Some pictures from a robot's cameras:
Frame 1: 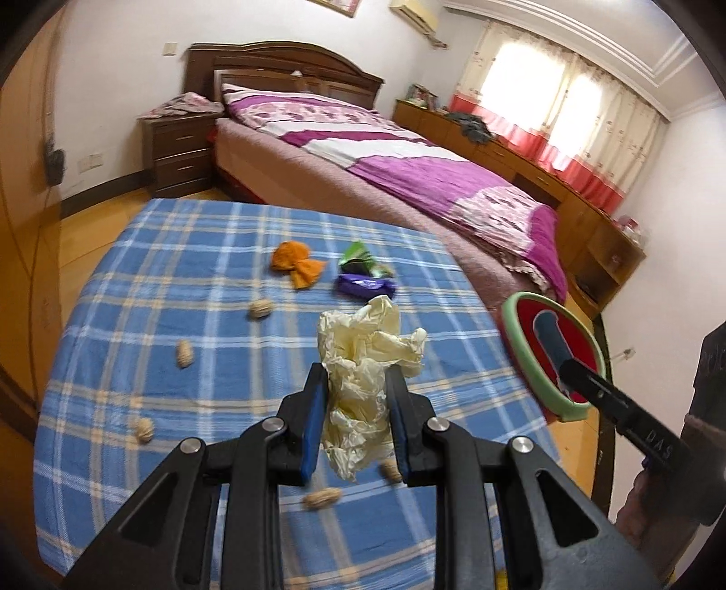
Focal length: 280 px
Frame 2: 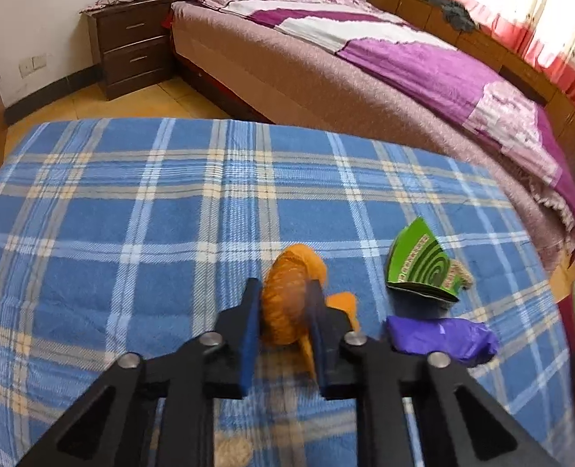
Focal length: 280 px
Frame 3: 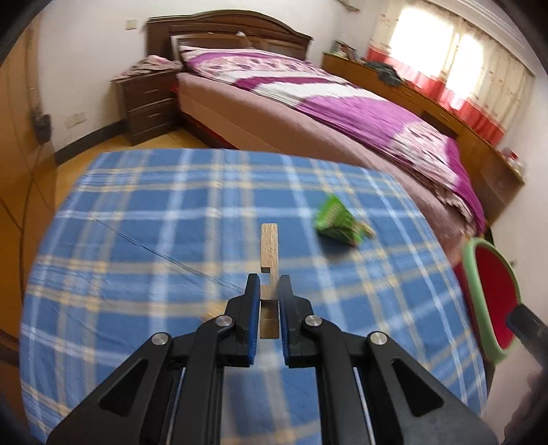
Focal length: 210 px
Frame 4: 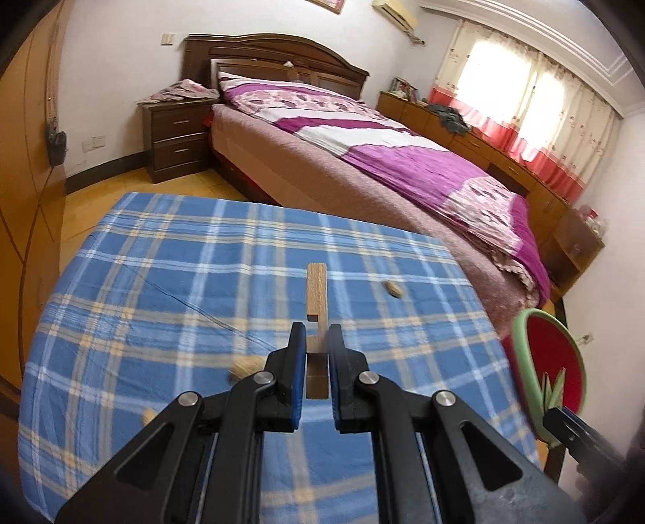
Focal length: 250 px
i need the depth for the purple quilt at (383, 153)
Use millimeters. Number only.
894
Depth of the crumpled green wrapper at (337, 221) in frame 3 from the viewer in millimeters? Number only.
236
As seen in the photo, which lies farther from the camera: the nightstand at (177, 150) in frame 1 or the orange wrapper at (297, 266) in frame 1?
nightstand
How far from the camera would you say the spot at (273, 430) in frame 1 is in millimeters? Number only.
73
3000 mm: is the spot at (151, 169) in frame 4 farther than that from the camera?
no
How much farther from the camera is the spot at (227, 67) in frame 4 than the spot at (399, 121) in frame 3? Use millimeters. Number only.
234
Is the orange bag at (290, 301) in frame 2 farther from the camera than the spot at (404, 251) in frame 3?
no
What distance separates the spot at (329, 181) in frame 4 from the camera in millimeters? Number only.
863
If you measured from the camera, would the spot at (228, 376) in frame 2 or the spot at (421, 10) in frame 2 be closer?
spot at (228, 376) in frame 2
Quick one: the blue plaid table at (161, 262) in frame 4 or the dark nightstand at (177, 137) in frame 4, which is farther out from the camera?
dark nightstand
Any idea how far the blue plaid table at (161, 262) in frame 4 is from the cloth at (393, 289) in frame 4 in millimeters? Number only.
269
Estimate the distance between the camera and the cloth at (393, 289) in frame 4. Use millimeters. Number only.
291
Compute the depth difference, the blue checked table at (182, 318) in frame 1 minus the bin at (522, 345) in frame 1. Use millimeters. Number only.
-89
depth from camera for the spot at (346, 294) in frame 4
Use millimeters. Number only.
272
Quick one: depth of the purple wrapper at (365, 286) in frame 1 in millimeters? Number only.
338
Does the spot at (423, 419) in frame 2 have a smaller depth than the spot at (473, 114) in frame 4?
yes
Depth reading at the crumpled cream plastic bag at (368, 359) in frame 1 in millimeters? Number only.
119
